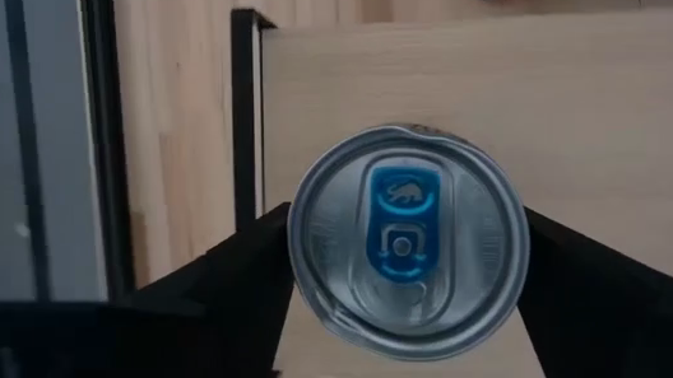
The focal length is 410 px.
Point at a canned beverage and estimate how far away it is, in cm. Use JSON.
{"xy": [409, 246], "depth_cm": 8.3}
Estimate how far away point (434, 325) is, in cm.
8.2
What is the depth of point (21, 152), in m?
0.41
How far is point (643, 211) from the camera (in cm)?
19.7
